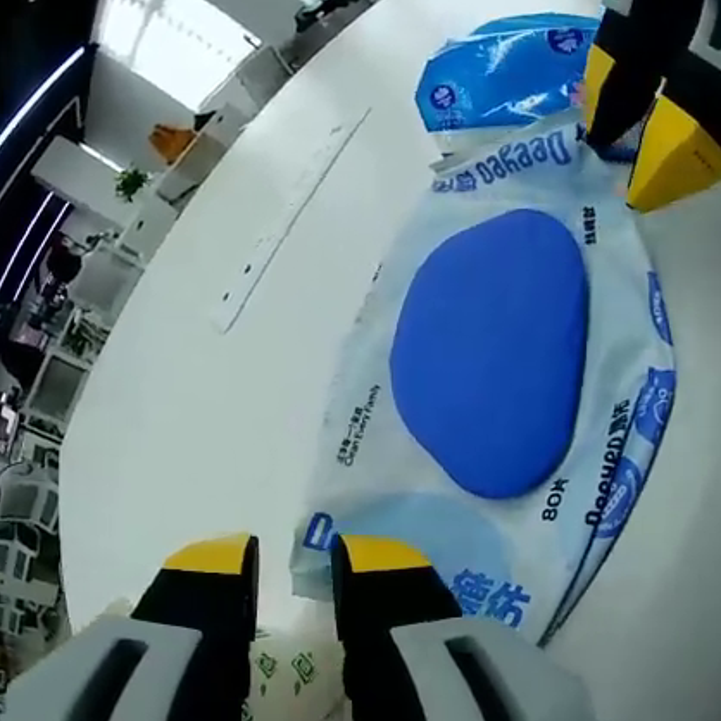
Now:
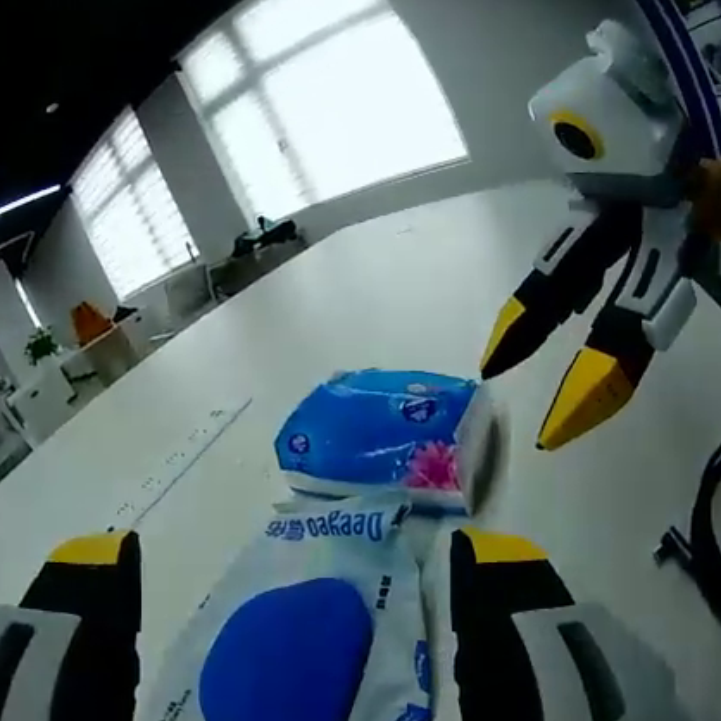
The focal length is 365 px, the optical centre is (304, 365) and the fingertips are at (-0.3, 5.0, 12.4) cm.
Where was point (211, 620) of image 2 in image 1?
[390, 291]
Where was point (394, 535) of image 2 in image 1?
[583, 154]
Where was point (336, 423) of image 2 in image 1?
[477, 66]
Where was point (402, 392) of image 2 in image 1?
[539, 27]
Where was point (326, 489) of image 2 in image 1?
[485, 136]
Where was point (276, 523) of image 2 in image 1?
[440, 182]
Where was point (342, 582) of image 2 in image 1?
[538, 212]
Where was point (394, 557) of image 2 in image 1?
[590, 183]
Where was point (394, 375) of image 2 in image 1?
[520, 19]
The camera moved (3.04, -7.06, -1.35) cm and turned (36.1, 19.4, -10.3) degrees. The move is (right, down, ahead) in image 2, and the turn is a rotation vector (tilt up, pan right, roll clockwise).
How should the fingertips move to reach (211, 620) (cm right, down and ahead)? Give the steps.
In image 1: (390, 291)
Lens distortion: too large to triangulate
Depth by eye ≈ 15.9 cm
Right of the camera ≈ -5.1 cm
Down from the camera ≈ 13.9 cm
From the fingertips = (right, down, depth) − fingertips = (-5.1, 13.9, 15.9) − (-0.3, 5.0, 12.4) = (-4.8, 8.9, 3.5) cm
Would the fingertips close on that exact spot? no
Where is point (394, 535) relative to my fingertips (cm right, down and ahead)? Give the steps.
In image 1: (583, 154)
Lens distortion: too large to triangulate
Depth by eye ≈ 16.7 cm
Right of the camera ≈ 4.5 cm
Down from the camera ≈ 8.6 cm
From the fingertips = (right, down, depth) − fingertips = (4.5, 8.6, 16.7) − (-0.3, 5.0, 12.4) = (4.8, 3.6, 4.3) cm
Would the fingertips close on that exact spot? no
